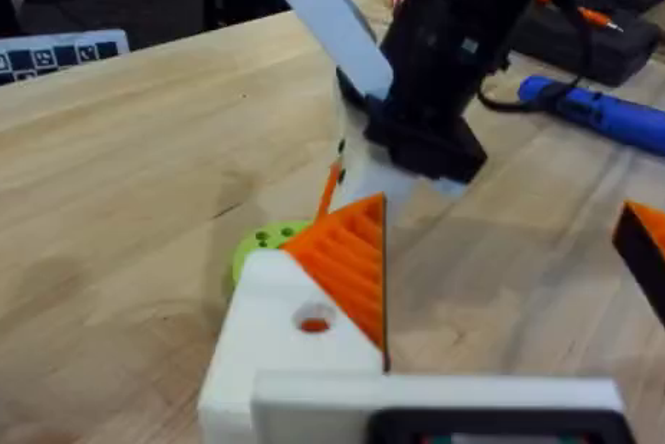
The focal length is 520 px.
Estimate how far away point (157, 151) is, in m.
0.488
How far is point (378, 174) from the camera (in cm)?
27.3
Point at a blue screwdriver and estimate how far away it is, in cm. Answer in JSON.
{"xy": [612, 117], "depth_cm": 60.0}
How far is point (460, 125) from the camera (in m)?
0.294
